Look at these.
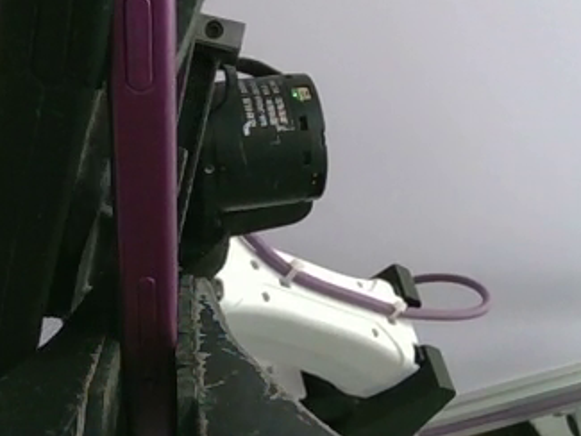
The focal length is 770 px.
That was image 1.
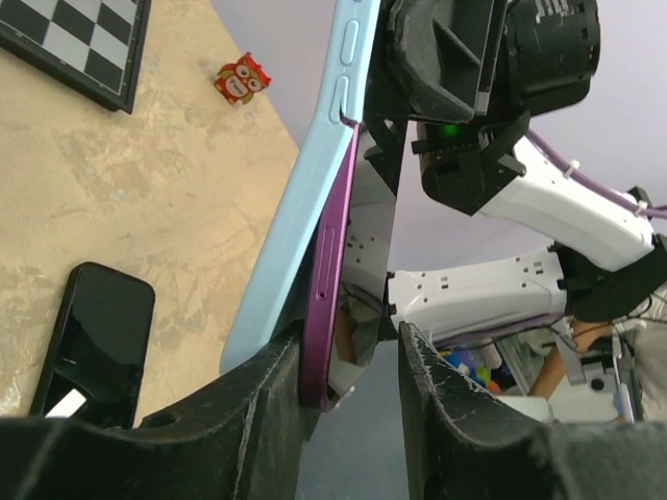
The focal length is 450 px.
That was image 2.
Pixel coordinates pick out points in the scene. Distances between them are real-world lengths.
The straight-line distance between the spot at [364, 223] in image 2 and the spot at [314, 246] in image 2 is 5 cm.
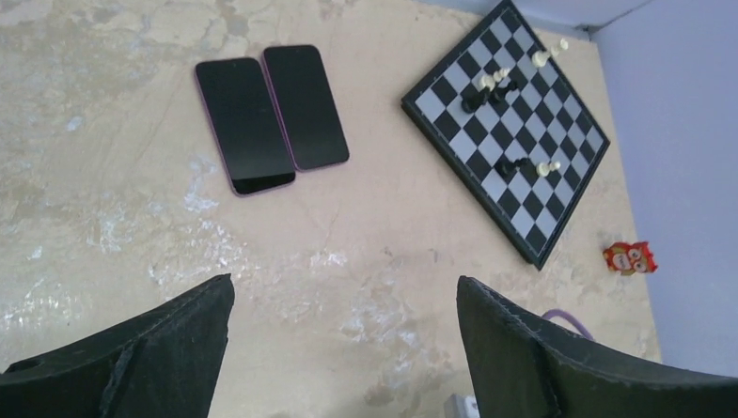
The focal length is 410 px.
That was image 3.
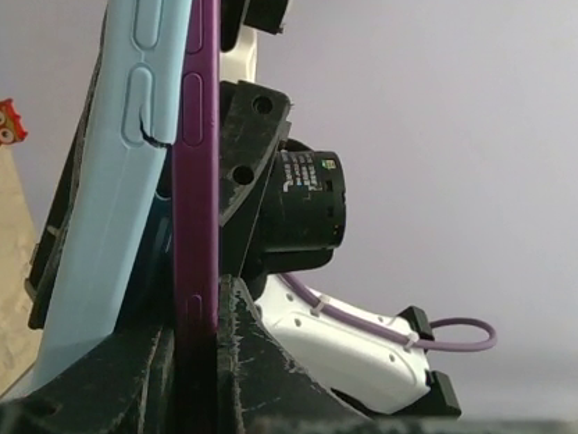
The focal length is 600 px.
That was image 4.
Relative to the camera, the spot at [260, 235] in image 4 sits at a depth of 33 cm.
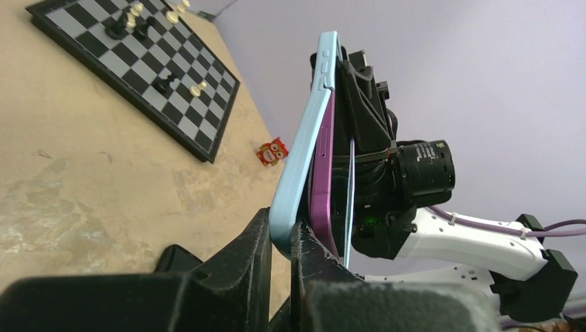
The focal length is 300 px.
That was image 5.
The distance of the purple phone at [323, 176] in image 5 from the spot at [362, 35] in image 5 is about 69 cm.
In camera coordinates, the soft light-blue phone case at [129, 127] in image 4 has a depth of 8 cm.
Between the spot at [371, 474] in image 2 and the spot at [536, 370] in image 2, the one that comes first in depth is the spot at [371, 474] in image 2.
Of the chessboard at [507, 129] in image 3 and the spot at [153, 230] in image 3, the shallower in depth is the spot at [153, 230] in image 3.
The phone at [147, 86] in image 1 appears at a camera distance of 9 cm.
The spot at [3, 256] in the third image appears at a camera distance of 32 cm.
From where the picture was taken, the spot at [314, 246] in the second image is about 12 cm away.
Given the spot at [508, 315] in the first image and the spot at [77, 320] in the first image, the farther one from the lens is the spot at [508, 315] in the first image.
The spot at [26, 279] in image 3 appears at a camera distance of 32 cm.
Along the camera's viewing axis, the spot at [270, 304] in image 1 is 42 cm out.
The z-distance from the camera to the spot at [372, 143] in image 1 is 79 cm.
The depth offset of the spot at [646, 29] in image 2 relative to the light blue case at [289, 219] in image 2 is 44 cm.
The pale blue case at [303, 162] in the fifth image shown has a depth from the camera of 13 cm.
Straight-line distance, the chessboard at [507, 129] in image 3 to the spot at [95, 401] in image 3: 60 cm.
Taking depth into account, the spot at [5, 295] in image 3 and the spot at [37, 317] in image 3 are 3 cm apart.
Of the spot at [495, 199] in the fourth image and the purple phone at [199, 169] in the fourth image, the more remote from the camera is the spot at [495, 199] in the fourth image.
